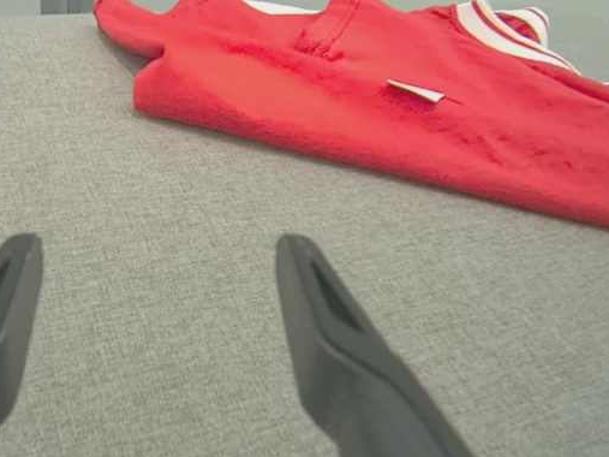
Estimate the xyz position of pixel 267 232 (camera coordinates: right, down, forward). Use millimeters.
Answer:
(-15, 1, 238)

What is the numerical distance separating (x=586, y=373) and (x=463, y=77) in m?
0.187

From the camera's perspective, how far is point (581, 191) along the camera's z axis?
299 mm

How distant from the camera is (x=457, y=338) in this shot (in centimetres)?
22.8

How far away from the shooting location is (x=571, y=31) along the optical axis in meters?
0.571

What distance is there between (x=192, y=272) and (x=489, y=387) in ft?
0.346

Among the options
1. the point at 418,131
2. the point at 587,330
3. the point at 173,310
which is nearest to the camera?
the point at 173,310

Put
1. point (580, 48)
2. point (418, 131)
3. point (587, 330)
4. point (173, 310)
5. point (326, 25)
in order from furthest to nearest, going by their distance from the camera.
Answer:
point (580, 48) → point (326, 25) → point (418, 131) → point (587, 330) → point (173, 310)

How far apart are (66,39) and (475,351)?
28.3cm

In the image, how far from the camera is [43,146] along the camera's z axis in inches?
9.56

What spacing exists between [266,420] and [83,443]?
2.16 inches

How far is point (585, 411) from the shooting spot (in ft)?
0.734

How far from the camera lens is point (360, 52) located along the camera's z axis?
0.356 metres

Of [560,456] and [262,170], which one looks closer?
[560,456]

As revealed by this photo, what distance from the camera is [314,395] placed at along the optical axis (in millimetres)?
88

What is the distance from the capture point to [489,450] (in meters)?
0.200

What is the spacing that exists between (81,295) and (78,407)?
0.042m

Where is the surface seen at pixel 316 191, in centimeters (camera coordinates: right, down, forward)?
(0.5, -1.6, 26.6)

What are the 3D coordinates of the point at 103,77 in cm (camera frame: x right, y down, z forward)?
(-10.6, -8.3, 30.3)

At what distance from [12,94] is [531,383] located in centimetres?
25.3

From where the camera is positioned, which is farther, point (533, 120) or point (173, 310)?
point (533, 120)

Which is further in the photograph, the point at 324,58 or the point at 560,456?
the point at 324,58

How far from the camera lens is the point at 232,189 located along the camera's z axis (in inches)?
9.92
